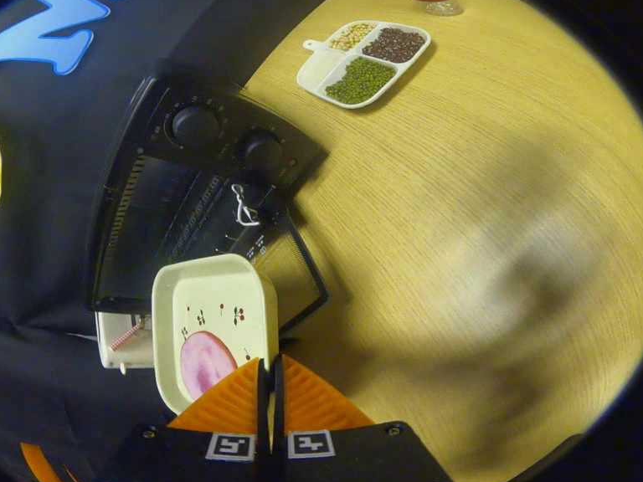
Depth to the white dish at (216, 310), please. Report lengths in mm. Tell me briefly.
From where the picture was taken, the white dish at (216, 310) is about 171 mm away.
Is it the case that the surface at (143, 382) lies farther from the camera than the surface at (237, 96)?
Yes.
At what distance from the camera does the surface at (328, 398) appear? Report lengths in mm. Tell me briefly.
The surface at (328, 398) appears at a camera distance of 95 mm.
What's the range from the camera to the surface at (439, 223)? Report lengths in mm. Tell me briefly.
The surface at (439, 223) has a depth from the camera of 186 mm.
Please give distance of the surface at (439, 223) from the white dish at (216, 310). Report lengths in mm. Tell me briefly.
The distance from the surface at (439, 223) to the white dish at (216, 310) is 177 mm.
